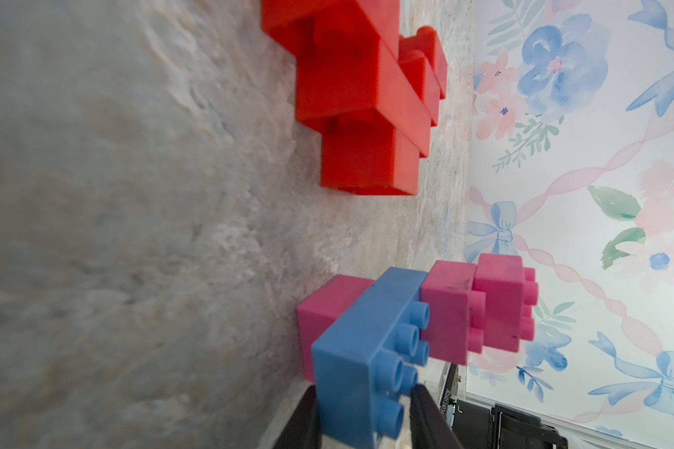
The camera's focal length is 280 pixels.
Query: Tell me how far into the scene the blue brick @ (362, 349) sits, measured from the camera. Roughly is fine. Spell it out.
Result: seven centimetres
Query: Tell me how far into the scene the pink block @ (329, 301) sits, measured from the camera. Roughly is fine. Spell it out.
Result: ten centimetres
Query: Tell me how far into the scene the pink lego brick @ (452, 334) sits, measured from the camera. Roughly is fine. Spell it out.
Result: eleven centimetres
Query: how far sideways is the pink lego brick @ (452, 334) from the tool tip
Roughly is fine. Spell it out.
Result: three centimetres right
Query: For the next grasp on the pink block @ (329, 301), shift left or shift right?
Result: left
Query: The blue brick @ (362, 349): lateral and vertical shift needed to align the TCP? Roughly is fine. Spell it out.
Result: zero centimetres left; three centimetres up
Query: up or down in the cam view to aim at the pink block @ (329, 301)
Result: up
